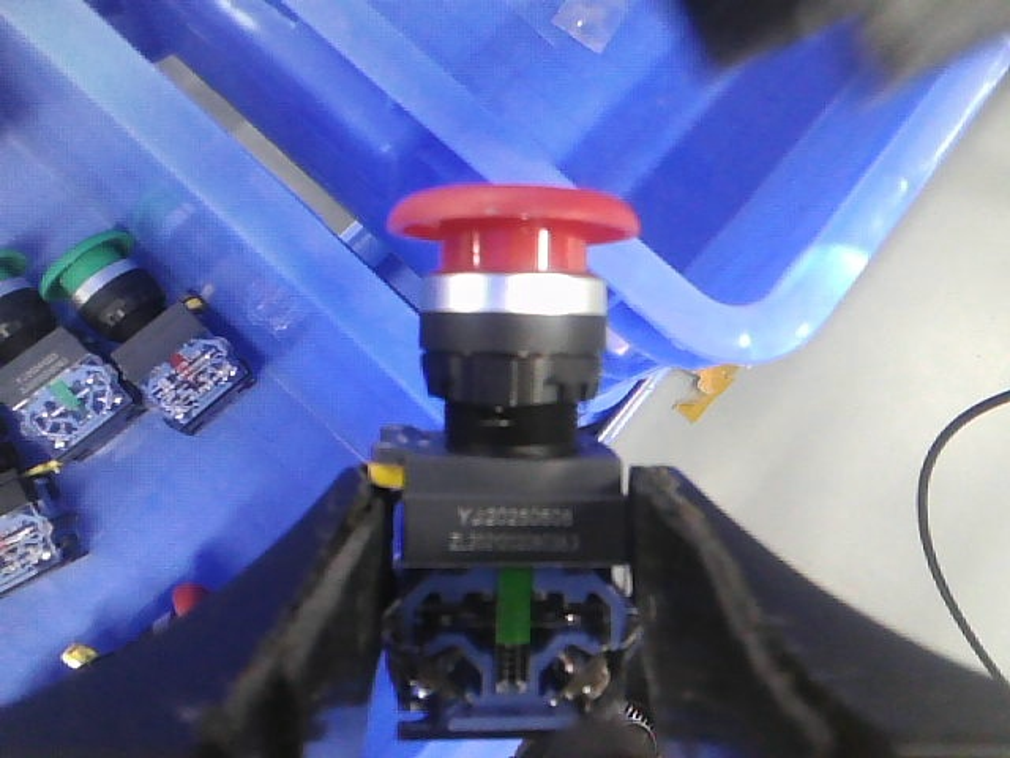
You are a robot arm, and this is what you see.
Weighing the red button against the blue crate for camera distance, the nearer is the red button.
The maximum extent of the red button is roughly 0.035 metres.
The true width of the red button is 0.011 metres.
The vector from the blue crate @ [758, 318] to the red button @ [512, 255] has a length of 0.112 metres.
